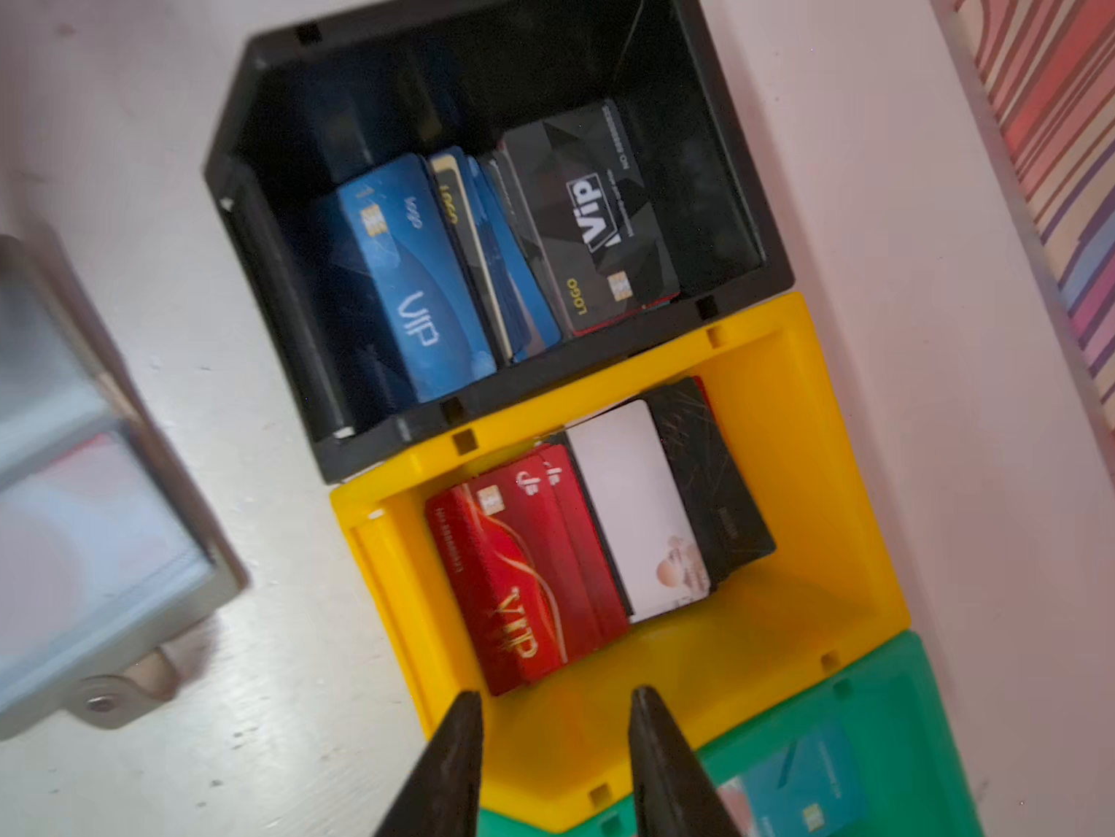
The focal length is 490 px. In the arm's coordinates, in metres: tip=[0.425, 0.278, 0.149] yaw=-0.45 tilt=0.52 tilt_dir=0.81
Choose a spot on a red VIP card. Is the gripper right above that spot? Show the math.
Red VIP card: pixel (514, 584)
Spot straight below the gripper: (504, 569)
Offset right in the image ≈ 0.004 m
Offset up in the image ≈ -0.007 m
Image right, in the arm's axes = (cos(yaw), sin(yaw)) = (cos(-0.45), sin(-0.45)) = (0.900, -0.435)
Image up, in the arm's axes = (-sin(yaw), cos(yaw)) = (0.435, 0.900)
Move = offset right × image right + offset up × image up = 0.004 × (0.900, -0.435) + (-0.007) × (0.435, 0.900) = (0.001, -0.008) m
Goal = tip + move = (0.425, 0.278) + (0.001, -0.008) = (0.426, 0.270) m
Length of the move = √(0.001² + (-0.008)²) = 0.008 m
Lined up (within 0.02 m)? 0.008 < 0.02, so yes
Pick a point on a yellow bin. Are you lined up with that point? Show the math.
Yellow bin: pixel (793, 341)
Spot straight below the gripper: (504, 569)
Offset right in the image ≈ 0.092 m
Offset up in the image ≈ 0.082 m
Image right, in the arm's axes = (cos(yaw), sin(yaw)) = (cos(-0.45), sin(-0.45)) = (0.900, -0.435)
Image up, in the arm's axes = (-sin(yaw), cos(yaw)) = (0.435, 0.900)
Move = offset right × image right + offset up × image up = 0.092 × (0.900, -0.435) + 0.082 × (0.435, 0.900) = (0.118, 0.034) m
Goal = tip + move = (0.425, 0.278) + (0.118, 0.034) = (0.543, 0.312) m
Length of the move = √(0.118² + 0.034²) = 0.123 m
Lined up (within 0.02 m)? 0.123 ≥ 0.02, so no
